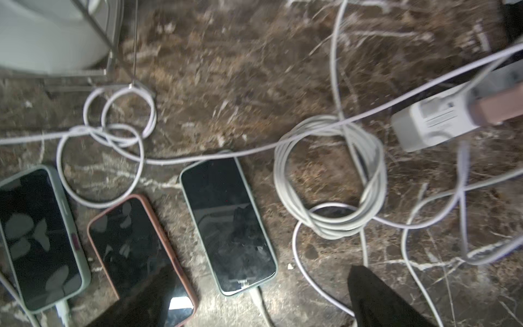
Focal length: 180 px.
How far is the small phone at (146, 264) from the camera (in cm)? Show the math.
Real span ≈ 8.2 cm
Edge pixels: (109, 283), (173, 251)
Span in the image = √((173 - 109)² + (283 - 251)²) = 72 px
Depth = focal length · real span / span in the image = 180 · 8.2 / 72 = 20.5 cm
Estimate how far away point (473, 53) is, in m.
0.234
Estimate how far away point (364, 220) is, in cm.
19.9
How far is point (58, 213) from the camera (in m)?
0.226
